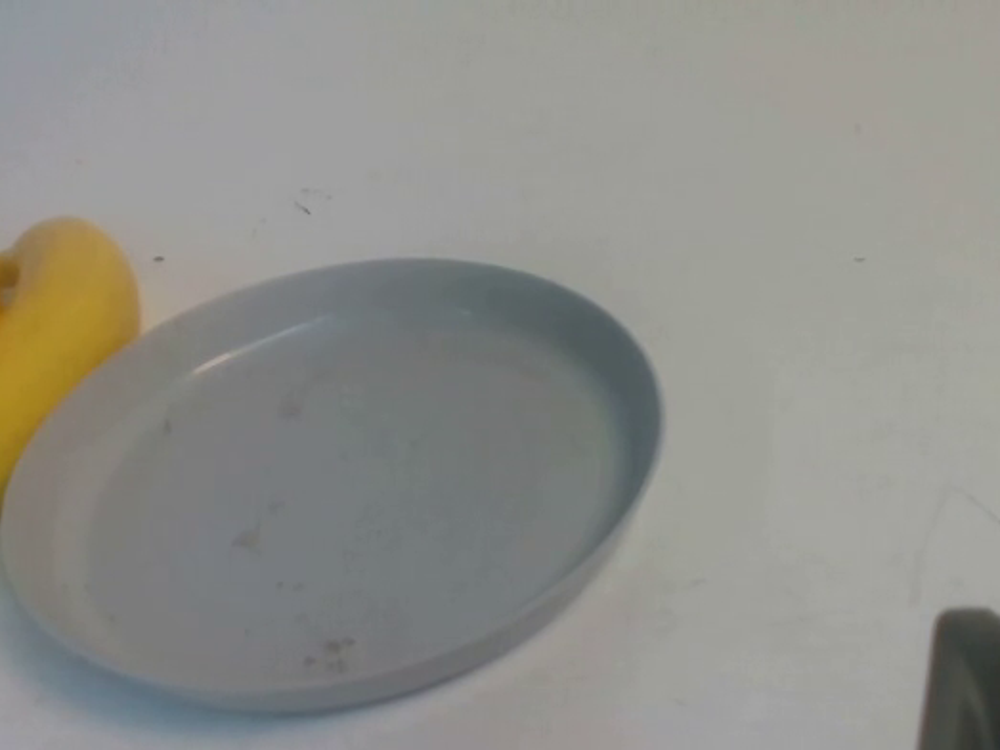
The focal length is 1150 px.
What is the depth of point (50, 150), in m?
0.515
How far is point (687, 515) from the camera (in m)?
0.322
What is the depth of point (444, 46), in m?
0.577
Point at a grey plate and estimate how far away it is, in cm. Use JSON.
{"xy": [335, 479], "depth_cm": 34.3}
